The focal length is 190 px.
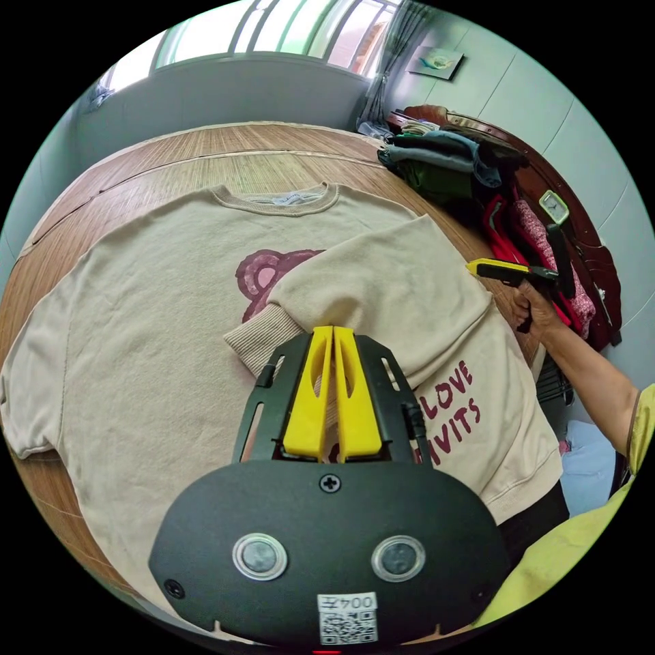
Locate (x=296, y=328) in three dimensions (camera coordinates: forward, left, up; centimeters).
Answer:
(17.4, 3.0, 0.4)

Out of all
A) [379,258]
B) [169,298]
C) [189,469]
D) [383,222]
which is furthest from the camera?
[383,222]

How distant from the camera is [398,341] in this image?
21.6cm

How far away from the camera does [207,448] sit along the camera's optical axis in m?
0.119

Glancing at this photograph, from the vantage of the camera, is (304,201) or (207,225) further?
(304,201)

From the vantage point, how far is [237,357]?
0.160 meters

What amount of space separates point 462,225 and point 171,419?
2.937 ft

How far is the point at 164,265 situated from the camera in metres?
0.173

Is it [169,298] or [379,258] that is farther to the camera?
[379,258]

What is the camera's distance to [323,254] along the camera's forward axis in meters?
0.225

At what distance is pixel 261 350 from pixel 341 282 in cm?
11.4

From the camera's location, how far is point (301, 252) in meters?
0.240

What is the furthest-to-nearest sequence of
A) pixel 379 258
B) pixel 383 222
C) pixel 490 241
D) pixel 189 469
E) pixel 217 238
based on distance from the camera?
pixel 490 241 > pixel 383 222 > pixel 379 258 > pixel 217 238 > pixel 189 469

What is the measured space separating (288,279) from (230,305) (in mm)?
65

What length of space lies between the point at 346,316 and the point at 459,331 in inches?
7.45

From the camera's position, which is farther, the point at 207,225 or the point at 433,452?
the point at 207,225

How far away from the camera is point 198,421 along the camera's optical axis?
0.126 meters

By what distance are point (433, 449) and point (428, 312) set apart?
180 millimetres

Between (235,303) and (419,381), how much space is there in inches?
8.40

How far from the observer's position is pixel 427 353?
218 mm

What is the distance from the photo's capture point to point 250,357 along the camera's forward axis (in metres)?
0.152

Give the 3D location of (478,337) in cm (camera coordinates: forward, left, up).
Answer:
(26.6, -24.9, -0.7)

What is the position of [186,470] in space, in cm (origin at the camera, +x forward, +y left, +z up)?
(10.4, 11.4, -11.0)
